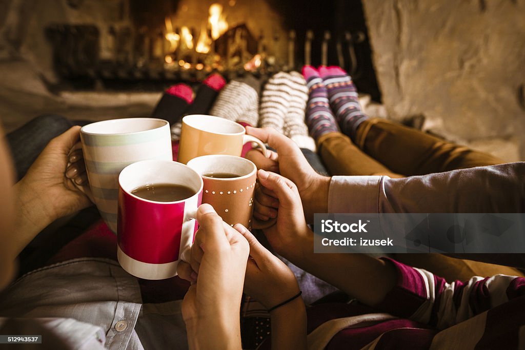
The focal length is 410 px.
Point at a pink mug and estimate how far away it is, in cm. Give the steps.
Position in the image: (156, 219)
Edges: (145, 279), (164, 161)
Span in the image = √((164 - 145)² + (279 - 161)²) = 120 px
True span ≈ 11.8 cm
Depth = focal length × true span / span in the image = 410 × 11.8 / 120 = 40.3 cm
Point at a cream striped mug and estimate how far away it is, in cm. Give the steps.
Position in the image: (120, 155)
Edges: (93, 199), (147, 118)
Span in the image = √((147 - 93)² + (199 - 118)²) = 97 px
True span ≈ 10.4 cm
Depth = focal length × true span / span in the image = 410 × 10.4 / 97 = 44.0 cm
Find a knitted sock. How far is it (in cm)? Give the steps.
Position in the image: (298, 112)
Edges: (293, 71), (302, 148)
Span in the image = √((302 - 293)² + (148 - 71)²) = 78 px
True span ≈ 22.2 cm
Depth = focal length × true span / span in the image = 410 × 22.2 / 78 = 116.7 cm
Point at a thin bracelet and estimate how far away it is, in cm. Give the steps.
Position in the image: (285, 302)
Edges: (267, 311), (302, 292)
Span in the image = √((302 - 267)² + (311 - 292)²) = 40 px
True span ≈ 4.5 cm
Depth = focal length × true span / span in the image = 410 × 4.5 / 40 = 46.1 cm
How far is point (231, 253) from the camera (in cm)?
37.9
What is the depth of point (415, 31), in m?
1.659
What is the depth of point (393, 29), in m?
1.648
